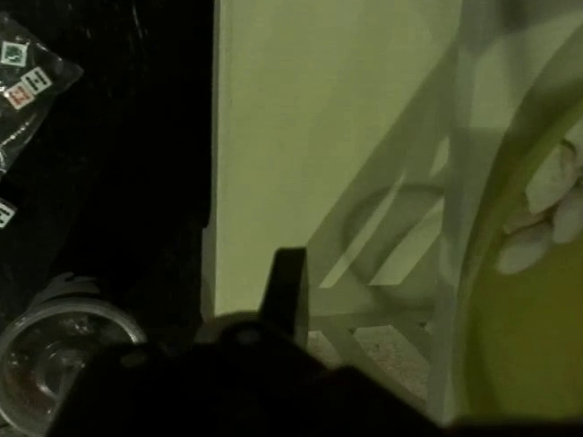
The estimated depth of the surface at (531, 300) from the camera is 0.187 metres.
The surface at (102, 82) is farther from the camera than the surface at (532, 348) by 0.351 metres.
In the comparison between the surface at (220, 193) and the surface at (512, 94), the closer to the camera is the surface at (512, 94).
